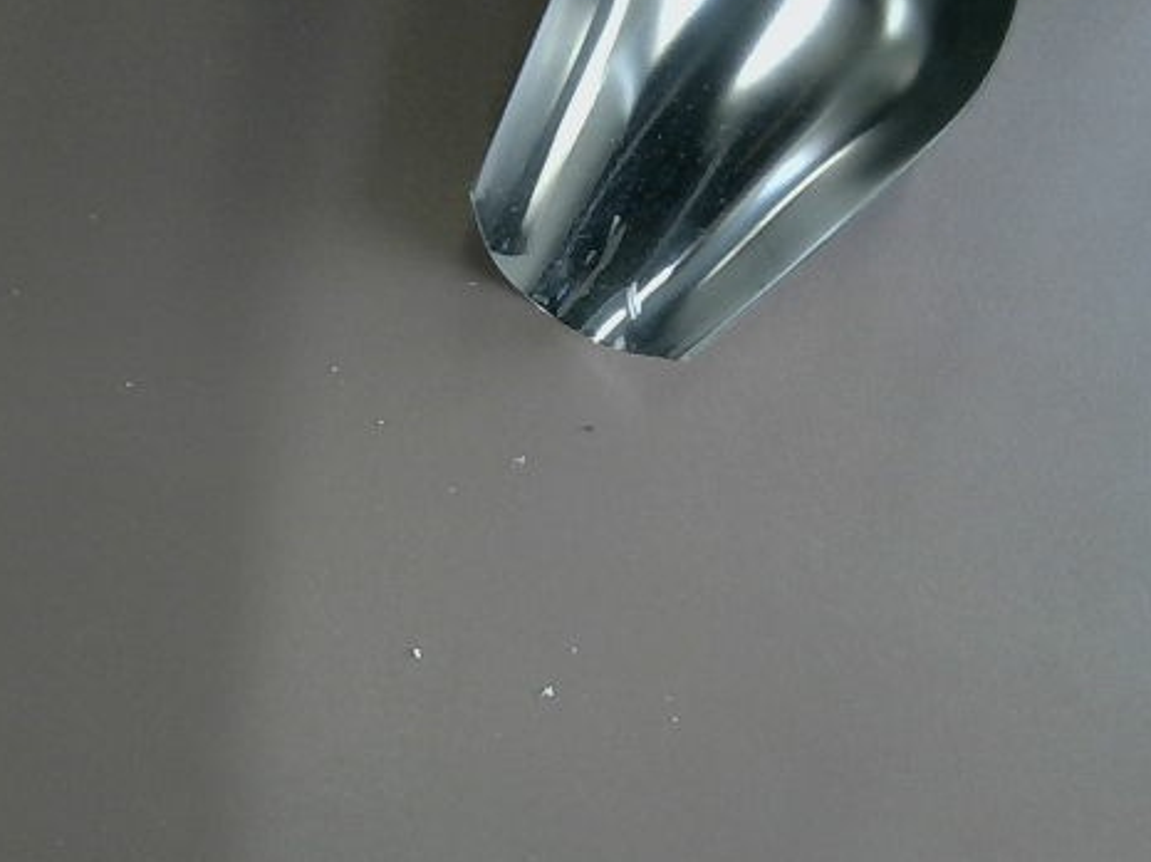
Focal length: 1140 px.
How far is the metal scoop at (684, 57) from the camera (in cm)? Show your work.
Physical size ~ 9.3 cm
Edges: (553, 0), (914, 158)
Size in the image = sqrt((914 - 553)**2 + (158 - 0)**2) = 394 px
Depth = focal length * physical size / size in the image = 1140 * 9.3 / 394 = 26.9 cm
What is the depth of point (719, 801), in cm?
33.8
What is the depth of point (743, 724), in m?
0.33
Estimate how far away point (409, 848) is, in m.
0.34
